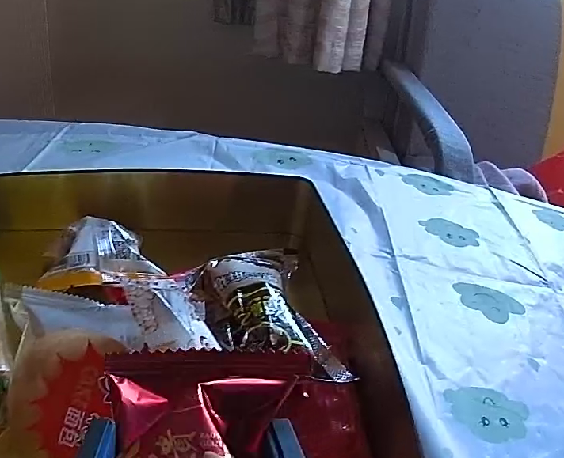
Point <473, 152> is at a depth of 1.175 meters.
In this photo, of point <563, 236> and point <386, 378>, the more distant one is point <563, 236>.
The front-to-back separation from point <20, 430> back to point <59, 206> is 0.181 meters.
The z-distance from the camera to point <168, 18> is 1.344 meters.
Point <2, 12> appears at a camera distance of 1.321 meters.
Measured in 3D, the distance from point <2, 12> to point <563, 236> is 1.648 meters.
